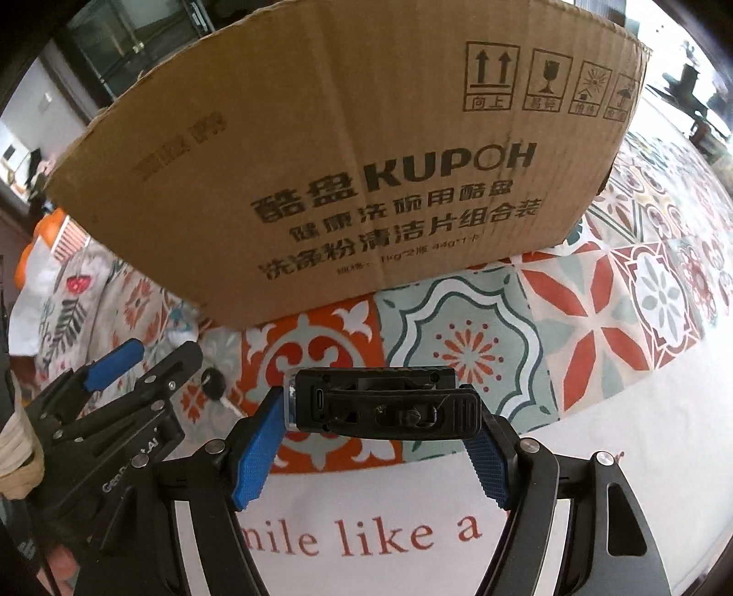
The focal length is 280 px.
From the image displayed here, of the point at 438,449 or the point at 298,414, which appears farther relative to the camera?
the point at 438,449

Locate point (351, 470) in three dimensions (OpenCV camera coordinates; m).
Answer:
(-0.011, 0.084, 0.137)

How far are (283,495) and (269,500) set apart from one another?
11 mm

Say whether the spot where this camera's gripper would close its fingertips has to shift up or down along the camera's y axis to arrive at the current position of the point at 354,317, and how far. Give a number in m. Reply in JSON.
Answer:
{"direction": "up", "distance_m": 0.035}

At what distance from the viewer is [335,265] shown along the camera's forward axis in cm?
12.8

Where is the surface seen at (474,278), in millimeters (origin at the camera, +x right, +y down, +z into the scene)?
(64, -23, 164)

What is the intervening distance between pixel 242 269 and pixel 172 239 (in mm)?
36

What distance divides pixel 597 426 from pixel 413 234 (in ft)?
0.51

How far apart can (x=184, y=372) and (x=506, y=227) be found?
188mm

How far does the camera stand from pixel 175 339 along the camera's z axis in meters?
0.16

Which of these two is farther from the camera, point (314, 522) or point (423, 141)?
point (314, 522)

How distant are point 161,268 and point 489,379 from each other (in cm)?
17.0

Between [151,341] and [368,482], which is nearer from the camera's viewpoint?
[368,482]

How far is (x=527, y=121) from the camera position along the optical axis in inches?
2.59

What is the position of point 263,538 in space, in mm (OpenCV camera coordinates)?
(-68, 140, 127)

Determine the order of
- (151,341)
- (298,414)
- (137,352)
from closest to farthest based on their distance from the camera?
1. (298,414)
2. (137,352)
3. (151,341)

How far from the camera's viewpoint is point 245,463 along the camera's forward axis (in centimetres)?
7.0

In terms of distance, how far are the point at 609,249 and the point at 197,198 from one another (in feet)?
0.83

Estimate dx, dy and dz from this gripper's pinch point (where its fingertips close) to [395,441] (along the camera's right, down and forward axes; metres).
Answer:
(0.012, 0.030, 0.011)

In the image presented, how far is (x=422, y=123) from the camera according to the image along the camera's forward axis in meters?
0.07

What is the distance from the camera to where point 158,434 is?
0.277ft

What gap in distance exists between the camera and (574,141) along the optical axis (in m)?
0.07

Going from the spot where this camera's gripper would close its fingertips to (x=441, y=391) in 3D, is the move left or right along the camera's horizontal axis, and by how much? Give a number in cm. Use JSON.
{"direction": "right", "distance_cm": 2.2}

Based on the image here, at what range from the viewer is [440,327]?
0.16 meters

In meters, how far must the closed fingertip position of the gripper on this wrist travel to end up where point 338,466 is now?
0.05

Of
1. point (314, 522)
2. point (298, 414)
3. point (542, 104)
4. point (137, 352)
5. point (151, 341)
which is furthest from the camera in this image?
point (151, 341)

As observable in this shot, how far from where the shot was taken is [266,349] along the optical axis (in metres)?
0.17
